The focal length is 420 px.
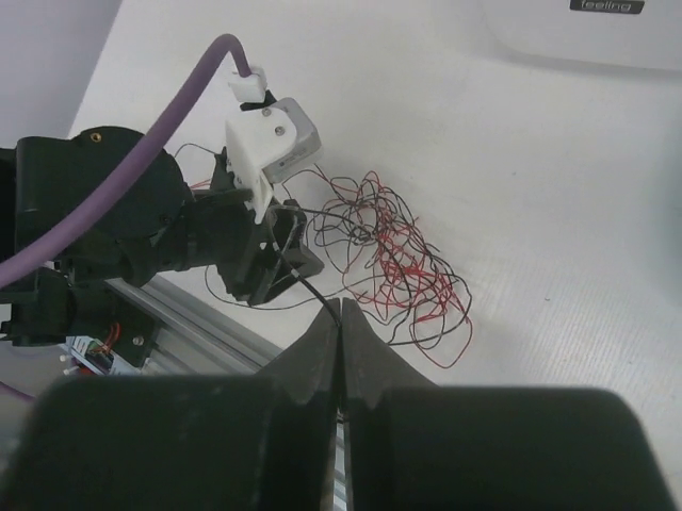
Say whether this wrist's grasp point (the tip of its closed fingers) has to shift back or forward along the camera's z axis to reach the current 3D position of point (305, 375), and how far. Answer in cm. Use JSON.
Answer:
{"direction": "back", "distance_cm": 7.0}

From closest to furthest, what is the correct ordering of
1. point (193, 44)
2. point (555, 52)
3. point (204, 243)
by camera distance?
point (204, 243), point (555, 52), point (193, 44)

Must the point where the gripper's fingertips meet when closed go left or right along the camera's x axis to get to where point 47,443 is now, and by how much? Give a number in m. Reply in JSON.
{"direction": "left", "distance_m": 0.021}

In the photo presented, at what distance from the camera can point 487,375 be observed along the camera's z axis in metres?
0.38

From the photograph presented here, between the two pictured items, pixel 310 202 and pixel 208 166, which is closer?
pixel 310 202

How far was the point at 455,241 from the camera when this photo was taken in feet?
1.36

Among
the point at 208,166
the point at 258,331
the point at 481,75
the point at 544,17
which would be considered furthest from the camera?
the point at 208,166

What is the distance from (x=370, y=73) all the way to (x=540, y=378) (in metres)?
0.37

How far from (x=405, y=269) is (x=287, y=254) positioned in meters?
0.15

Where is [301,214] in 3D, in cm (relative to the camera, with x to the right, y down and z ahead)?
(-3.2, -2.9, 30.2)

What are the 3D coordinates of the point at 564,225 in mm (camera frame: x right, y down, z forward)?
(200, -27, 380)

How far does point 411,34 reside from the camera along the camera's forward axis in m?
0.47

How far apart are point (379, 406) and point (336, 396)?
3.8 cm

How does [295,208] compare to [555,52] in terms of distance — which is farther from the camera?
[555,52]

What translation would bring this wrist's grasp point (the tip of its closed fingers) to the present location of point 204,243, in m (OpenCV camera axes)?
(-0.093, -0.025, 0.129)

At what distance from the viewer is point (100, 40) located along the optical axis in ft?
2.45

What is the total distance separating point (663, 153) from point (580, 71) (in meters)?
0.11

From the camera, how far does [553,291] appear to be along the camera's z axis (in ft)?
1.23

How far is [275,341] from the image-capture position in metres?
0.47

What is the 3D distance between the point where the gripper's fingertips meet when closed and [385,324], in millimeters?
287

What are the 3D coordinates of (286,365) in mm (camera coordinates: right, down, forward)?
(-12, 23, 84)

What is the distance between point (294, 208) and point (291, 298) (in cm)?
19.3

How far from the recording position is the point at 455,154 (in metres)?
0.43

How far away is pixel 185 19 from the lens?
614mm

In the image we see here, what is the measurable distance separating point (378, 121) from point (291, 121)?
23.5 centimetres

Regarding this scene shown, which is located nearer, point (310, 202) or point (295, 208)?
point (295, 208)

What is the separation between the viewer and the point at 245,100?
10.42 inches
